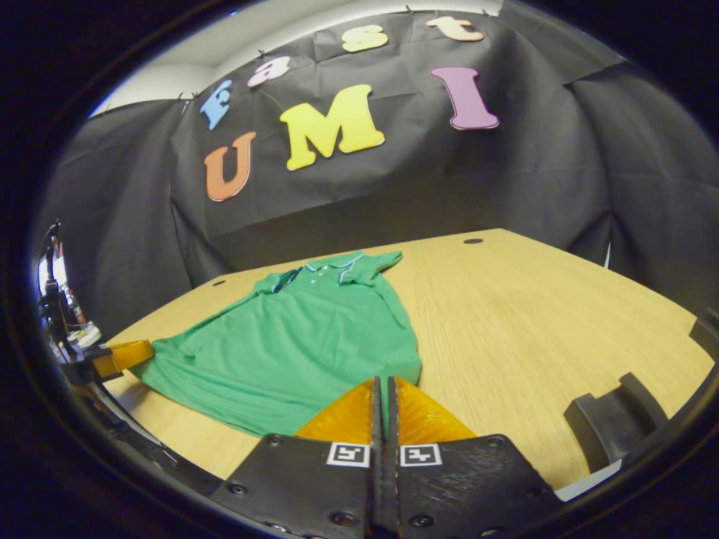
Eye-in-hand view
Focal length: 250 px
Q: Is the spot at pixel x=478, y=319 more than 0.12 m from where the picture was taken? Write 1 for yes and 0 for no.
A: 1
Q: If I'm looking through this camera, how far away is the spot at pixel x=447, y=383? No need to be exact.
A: 17 cm
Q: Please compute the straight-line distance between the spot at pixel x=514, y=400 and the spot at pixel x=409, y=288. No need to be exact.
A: 27 cm
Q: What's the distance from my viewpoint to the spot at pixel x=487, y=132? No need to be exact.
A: 52 cm
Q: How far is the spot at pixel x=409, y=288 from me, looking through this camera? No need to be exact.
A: 38 cm
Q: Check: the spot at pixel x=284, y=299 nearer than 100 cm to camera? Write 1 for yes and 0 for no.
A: 1
